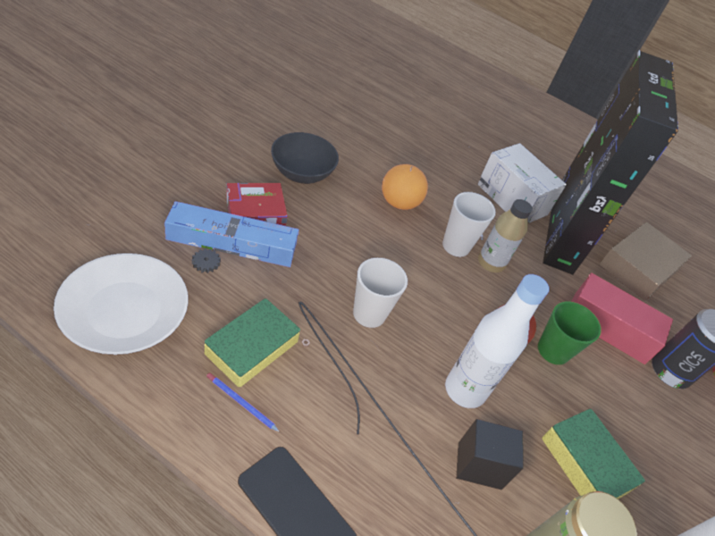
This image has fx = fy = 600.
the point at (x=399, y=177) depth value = 39.3 inches
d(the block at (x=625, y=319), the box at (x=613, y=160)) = 9.4 inches
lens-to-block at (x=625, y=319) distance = 35.5 inches
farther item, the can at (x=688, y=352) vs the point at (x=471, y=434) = the can at (x=688, y=352)
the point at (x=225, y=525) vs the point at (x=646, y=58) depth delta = 14.8 inches
